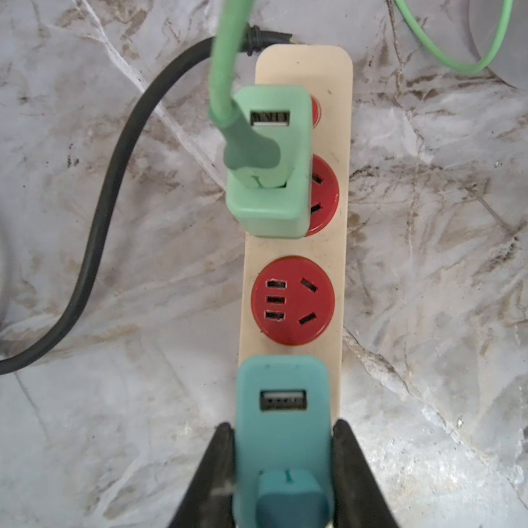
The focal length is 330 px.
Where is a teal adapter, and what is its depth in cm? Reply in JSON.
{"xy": [282, 500], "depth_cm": 6.8}
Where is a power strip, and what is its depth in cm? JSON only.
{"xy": [311, 66], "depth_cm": 14.8}
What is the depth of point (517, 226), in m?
0.169
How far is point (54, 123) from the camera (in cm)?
18.3
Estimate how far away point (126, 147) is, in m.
0.147
